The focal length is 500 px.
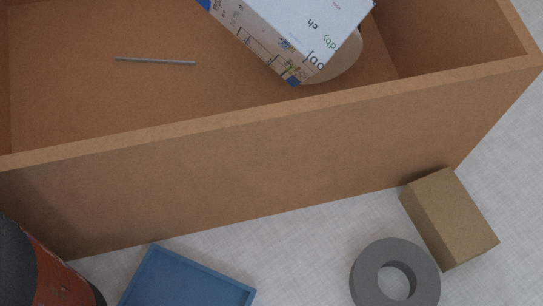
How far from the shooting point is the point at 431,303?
1.296ft

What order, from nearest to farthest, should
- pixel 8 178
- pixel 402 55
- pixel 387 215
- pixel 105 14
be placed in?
pixel 8 178 → pixel 387 215 → pixel 402 55 → pixel 105 14

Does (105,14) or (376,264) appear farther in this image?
(105,14)

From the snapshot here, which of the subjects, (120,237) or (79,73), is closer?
(120,237)

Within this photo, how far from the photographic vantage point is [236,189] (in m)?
0.369

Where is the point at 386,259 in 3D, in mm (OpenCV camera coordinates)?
(94, 87, 409)

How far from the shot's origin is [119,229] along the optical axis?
38.3 cm

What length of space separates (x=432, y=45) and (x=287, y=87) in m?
0.143

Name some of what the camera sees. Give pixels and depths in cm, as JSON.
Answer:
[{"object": "box", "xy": [447, 218], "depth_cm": 41.2}]

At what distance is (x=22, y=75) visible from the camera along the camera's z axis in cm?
49.3

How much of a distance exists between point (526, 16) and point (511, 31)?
0.275m

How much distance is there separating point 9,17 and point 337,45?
0.375 m

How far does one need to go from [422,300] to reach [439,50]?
0.208m

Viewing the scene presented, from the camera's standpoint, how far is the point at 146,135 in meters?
0.281

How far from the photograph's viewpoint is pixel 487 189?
46.3cm

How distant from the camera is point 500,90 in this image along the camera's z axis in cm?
33.3

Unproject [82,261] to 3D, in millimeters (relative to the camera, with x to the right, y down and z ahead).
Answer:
(-157, 91, 416)

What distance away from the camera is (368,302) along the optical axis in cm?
39.3
